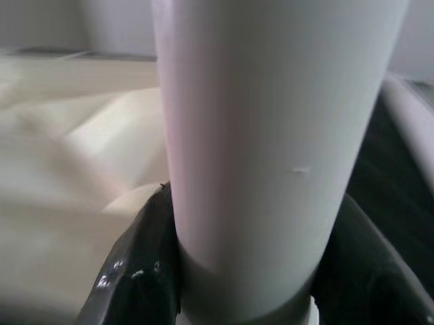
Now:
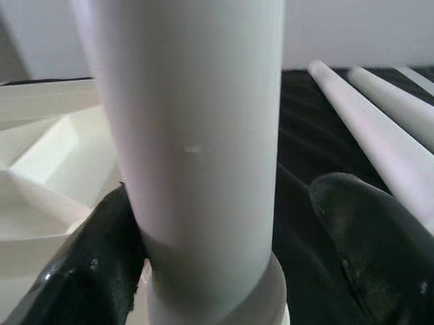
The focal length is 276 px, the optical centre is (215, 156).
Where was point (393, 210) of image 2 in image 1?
on the gripper
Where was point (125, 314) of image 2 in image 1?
on the gripper
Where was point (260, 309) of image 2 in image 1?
out of view
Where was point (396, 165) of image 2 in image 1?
out of view
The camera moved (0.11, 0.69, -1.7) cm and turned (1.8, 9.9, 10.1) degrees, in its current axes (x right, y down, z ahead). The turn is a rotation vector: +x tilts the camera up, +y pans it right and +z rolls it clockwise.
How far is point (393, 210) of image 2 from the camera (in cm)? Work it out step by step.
Same point in image 1: it moves with the camera, so can't triangulate
Estimated depth ≈ 6.7 cm
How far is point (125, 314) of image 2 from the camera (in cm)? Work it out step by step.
Same point in image 1: it moves with the camera, so can't triangulate
Estimated depth ≈ 6.5 cm
